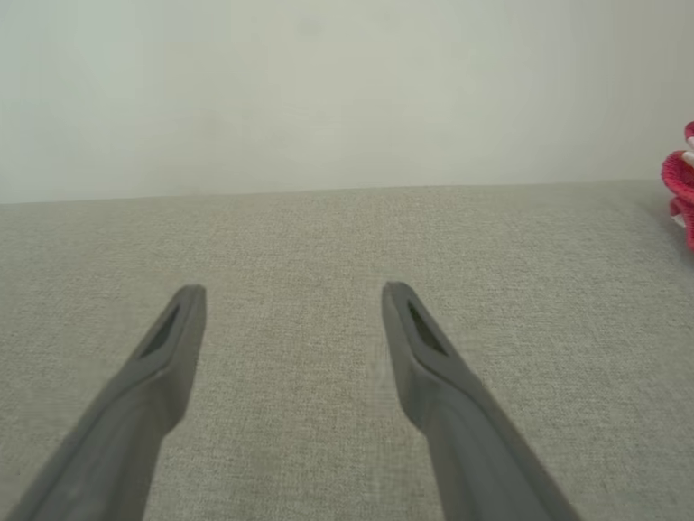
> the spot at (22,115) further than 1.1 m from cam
Nope
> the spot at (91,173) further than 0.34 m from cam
Yep
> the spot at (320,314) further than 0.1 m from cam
Yep
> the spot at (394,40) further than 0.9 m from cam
Nope
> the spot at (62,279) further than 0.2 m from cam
Yep
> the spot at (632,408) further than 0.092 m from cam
Yep
